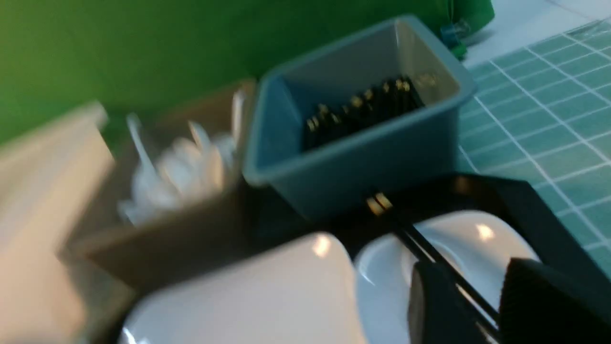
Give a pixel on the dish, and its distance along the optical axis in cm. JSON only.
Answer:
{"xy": [478, 239], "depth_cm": 31.9}

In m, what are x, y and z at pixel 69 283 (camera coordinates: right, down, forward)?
(-0.292, 0.123, 0.519)

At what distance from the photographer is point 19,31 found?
63.1 centimetres

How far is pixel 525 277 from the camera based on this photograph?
0.347 ft

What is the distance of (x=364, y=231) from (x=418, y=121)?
0.118 meters

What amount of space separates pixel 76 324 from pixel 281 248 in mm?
288

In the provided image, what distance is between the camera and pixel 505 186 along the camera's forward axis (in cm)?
35.1

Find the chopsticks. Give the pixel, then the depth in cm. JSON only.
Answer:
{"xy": [415, 244], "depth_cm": 33.1}

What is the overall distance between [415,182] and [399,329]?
0.175 m

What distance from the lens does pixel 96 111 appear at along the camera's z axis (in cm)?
65.1

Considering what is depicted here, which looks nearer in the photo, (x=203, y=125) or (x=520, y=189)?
(x=520, y=189)

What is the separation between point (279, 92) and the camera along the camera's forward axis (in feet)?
2.052

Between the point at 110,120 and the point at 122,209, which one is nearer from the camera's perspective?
the point at 122,209

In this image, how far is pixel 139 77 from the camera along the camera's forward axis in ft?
2.197

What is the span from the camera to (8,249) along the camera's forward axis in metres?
0.438

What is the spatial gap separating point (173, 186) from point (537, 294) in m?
0.499

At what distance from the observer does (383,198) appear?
1.272 feet

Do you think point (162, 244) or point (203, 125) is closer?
point (162, 244)

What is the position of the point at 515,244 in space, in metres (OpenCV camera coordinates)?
(0.136, 0.044, 0.295)
